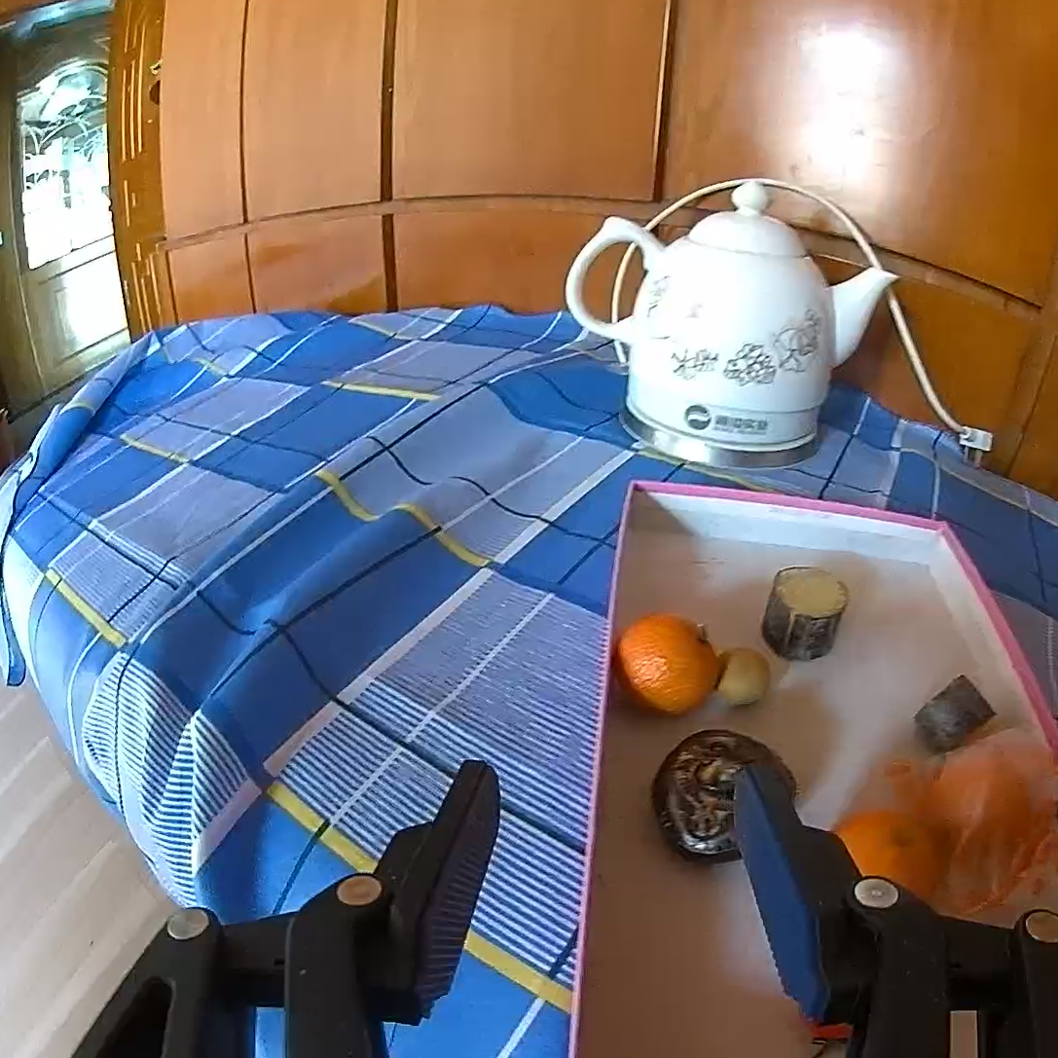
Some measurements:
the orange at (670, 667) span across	1.3 inches
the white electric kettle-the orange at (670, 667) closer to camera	The orange
